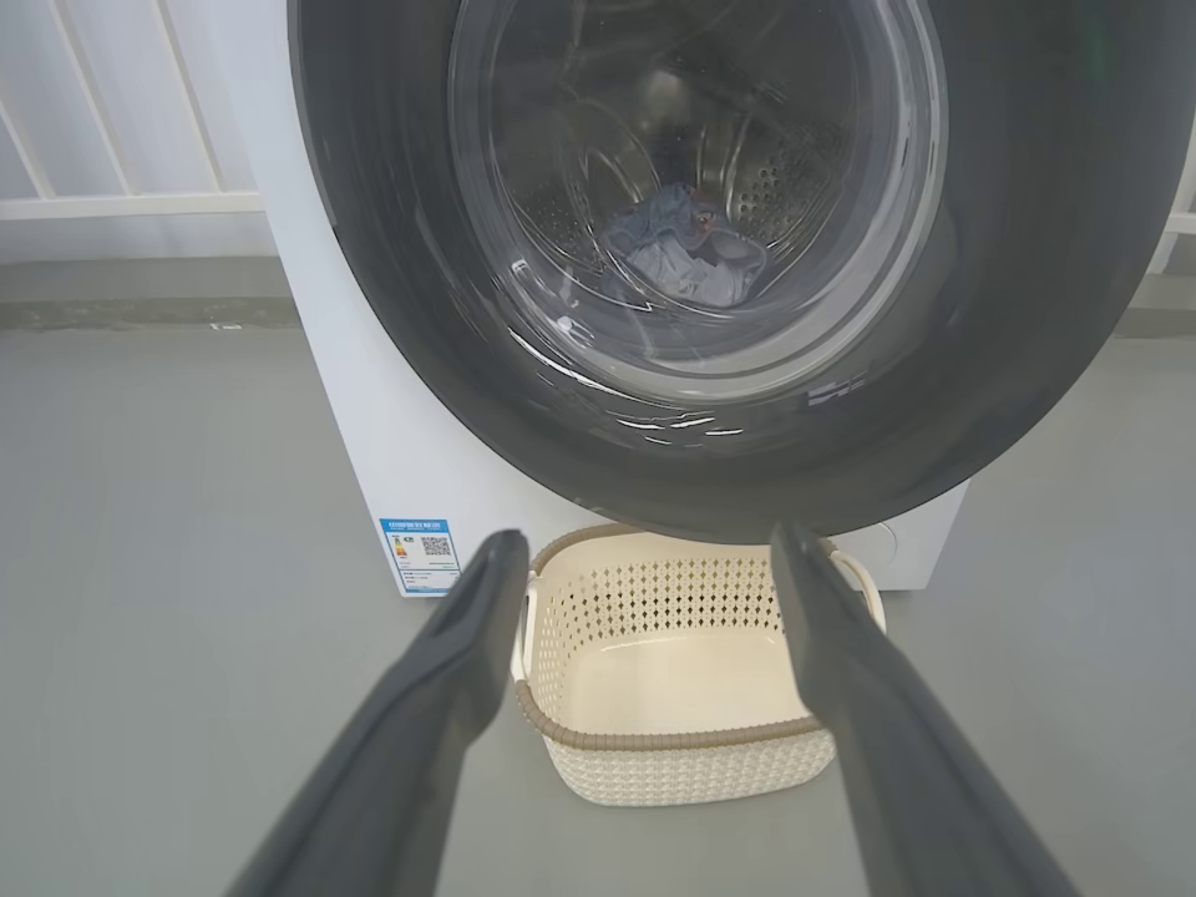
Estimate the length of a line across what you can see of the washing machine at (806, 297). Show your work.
Actual size ≈ 53.2 cm
Opposite edges: (295, 297), (1129, 297)
Size in the image = 1129 - 295 = 834 px
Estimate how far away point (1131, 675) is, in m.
0.599
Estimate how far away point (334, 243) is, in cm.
43.6
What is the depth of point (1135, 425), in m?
1.001
